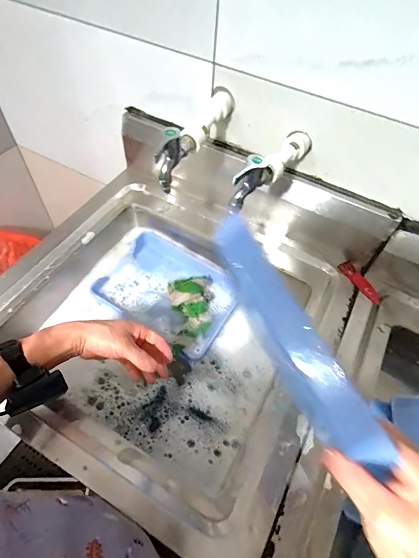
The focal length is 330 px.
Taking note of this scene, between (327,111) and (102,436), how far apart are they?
618 mm

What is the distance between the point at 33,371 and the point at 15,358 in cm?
2.8

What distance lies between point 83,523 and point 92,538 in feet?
0.06

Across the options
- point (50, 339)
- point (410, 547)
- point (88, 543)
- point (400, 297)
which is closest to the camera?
point (410, 547)

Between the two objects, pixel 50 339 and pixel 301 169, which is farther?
pixel 301 169

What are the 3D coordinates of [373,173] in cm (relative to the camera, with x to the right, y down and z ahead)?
(28.7, -18.5, 58.8)

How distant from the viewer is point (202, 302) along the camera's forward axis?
71.0 centimetres

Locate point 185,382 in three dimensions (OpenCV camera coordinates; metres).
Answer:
(-0.048, 0.204, 0.648)

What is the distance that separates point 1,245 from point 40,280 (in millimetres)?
446

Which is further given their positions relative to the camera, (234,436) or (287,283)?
(287,283)

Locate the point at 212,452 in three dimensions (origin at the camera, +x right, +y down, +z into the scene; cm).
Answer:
(0.5, 30.4, 57.7)

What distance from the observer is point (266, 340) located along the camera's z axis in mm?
680

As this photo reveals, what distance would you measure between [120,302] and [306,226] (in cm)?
44.4

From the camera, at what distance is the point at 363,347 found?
594 millimetres

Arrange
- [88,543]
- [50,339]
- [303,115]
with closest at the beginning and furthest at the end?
1. [88,543]
2. [50,339]
3. [303,115]

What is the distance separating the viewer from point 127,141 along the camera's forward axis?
788mm

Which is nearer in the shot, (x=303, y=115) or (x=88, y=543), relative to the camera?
(x=88, y=543)

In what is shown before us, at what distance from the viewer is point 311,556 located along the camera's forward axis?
0.42 metres

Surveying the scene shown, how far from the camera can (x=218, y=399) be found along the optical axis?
0.63 meters

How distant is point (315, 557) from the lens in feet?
1.39

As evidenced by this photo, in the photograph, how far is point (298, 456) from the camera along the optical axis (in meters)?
0.48

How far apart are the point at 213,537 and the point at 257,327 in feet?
1.23

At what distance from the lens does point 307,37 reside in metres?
0.61
